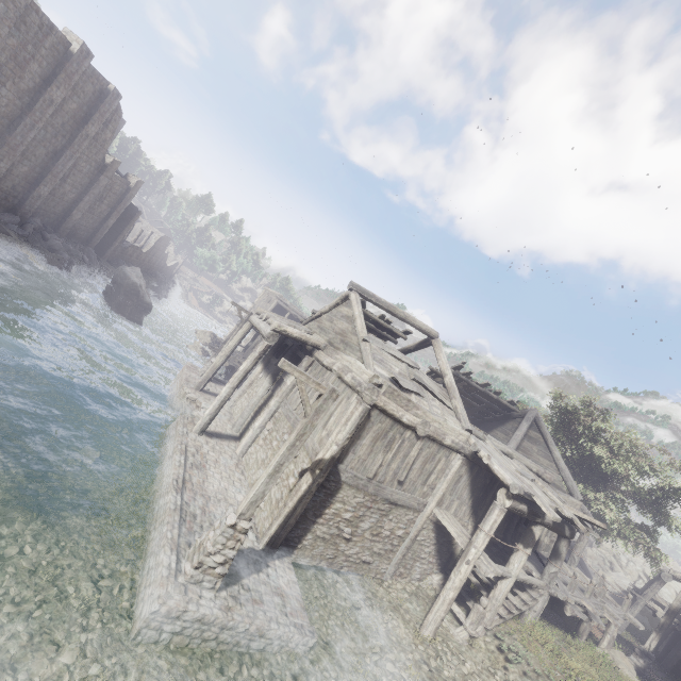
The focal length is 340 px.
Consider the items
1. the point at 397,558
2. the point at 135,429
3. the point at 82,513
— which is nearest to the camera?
the point at 82,513

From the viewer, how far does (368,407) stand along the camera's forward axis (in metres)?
10.3

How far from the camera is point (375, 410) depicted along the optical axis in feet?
35.2

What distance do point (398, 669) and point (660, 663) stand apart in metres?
25.6

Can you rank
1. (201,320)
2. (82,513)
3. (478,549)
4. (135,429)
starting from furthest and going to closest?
(201,320) > (135,429) > (478,549) > (82,513)

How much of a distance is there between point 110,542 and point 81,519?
2.93 ft

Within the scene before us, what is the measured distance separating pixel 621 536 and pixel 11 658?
30.3m

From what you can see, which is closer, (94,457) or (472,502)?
(94,457)

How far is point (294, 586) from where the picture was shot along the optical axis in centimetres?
923

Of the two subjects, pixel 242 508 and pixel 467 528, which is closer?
pixel 242 508

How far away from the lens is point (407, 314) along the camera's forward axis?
15.5 m

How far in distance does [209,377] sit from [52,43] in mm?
22791

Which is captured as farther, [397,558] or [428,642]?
[397,558]

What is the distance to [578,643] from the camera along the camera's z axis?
13.2m

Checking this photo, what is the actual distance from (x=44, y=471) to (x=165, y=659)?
18.3 ft

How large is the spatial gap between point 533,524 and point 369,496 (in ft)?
19.0

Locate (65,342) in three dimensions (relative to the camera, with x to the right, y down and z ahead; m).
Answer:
(-13.38, 0.08, 16.56)

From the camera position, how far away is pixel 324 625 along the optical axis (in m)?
9.06

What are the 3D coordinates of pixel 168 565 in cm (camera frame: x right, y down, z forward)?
(-362, 474, 718)

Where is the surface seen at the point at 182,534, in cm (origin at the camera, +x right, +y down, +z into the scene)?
(-386, 475, 833)

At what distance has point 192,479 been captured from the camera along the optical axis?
34.7 ft

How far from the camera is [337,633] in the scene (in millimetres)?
9016

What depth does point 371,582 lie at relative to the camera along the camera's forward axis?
11.8 metres
